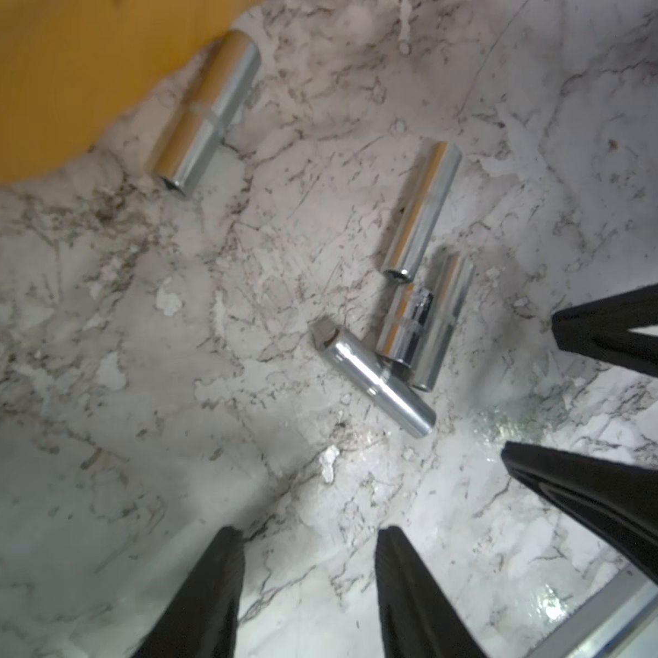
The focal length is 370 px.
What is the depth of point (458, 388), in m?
0.136
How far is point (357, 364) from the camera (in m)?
0.113
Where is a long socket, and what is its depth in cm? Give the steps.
Pixel: (403, 259)
Edge pixels: (396, 279), (449, 143)
Size in the image = √((449 - 396)² + (279 - 143)²) = 146 px
Real size ≈ 4.6 cm
Depth = focal length × real size / size in the image = 370 × 4.6 / 146 = 11.7 cm
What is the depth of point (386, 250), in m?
0.126
